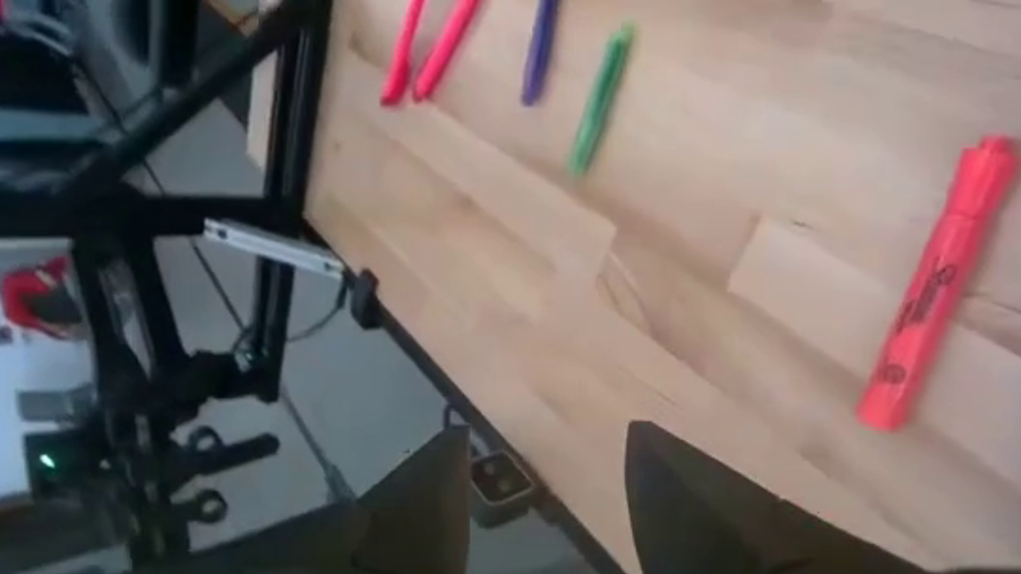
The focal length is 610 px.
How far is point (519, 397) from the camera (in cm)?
46.7
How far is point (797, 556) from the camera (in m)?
0.062
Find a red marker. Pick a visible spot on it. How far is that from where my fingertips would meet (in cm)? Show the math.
Where the fingertips would meet: at (553, 448), depth ~ 10.9 cm
Red marker: at (987, 167), depth ~ 22.4 cm
Ahead = object depth - fingertip depth = 22.4 - 10.9 = 11.5 cm
Right of the fingertips ~ 17.2 cm
Down from the fingertips ~ -8.4 cm
Total distance = sqrt(ahead**2 + right**2 + down**2) = sqrt(11.5**2 + 17.2**2 + (-8.4)**2) = 22.3 cm
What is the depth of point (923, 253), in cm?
24.5
